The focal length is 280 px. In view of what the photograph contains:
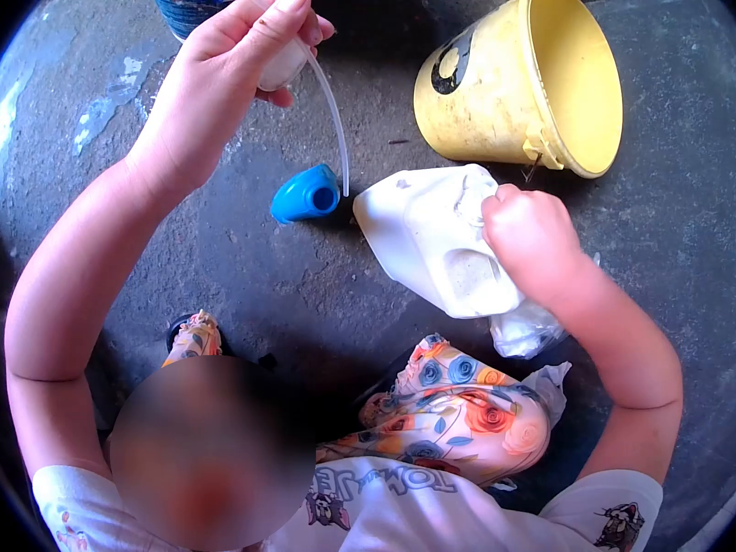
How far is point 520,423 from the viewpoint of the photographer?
24.0 centimetres

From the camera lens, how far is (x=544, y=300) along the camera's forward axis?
17.4 centimetres

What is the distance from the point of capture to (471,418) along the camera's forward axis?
0.906ft

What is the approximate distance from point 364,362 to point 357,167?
38.1cm

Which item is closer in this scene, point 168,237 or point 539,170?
point 168,237

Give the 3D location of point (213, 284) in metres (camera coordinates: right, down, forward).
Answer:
(-0.255, 0.016, 0.417)

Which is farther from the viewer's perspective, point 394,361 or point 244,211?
point 394,361

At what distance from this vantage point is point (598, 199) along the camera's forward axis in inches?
19.55

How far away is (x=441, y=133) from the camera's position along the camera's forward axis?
1.386ft

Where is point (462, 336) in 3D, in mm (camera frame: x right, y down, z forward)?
(225, 147, 642)

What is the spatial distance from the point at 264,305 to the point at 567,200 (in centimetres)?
74.1

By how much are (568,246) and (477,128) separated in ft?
0.854

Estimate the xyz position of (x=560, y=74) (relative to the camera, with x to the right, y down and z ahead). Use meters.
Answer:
(0.352, -0.372, 0.328)

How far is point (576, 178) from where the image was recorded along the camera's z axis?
0.534 meters

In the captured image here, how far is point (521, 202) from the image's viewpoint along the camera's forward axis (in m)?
0.170

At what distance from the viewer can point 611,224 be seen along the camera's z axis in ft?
1.538

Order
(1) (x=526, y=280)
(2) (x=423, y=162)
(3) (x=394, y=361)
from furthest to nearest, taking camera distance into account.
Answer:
(3) (x=394, y=361)
(2) (x=423, y=162)
(1) (x=526, y=280)

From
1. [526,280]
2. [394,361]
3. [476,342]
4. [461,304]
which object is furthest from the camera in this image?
[476,342]

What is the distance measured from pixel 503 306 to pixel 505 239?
0.177 m

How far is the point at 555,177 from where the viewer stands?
601mm

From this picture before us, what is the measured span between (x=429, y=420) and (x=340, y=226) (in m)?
0.332

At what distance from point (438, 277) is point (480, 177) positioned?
0.123 m
